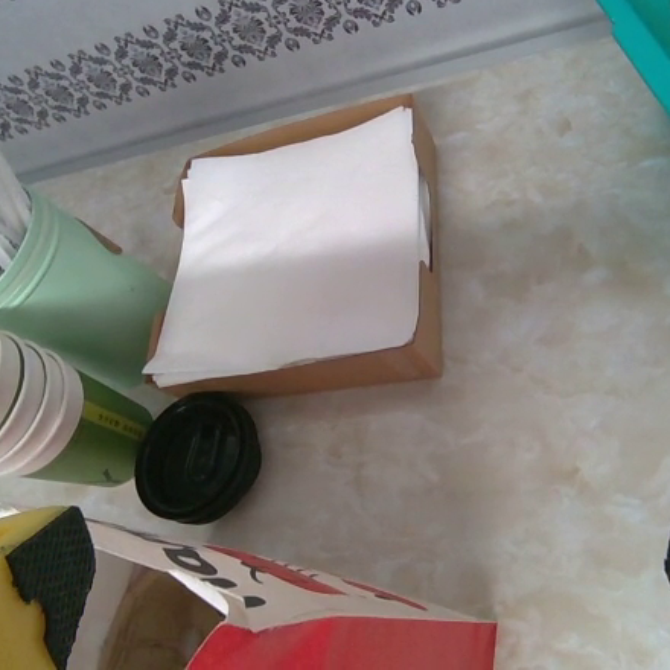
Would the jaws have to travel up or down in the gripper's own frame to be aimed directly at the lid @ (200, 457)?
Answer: down
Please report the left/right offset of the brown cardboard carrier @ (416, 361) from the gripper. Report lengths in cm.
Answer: 2.5 cm to the right
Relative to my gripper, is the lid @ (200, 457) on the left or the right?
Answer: left
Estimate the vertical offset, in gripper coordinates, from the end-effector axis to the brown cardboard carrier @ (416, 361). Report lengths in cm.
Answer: 12.1 cm down
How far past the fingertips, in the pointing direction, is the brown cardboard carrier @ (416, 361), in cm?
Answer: 25.8 cm
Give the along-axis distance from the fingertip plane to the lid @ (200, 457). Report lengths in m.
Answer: 0.268 m
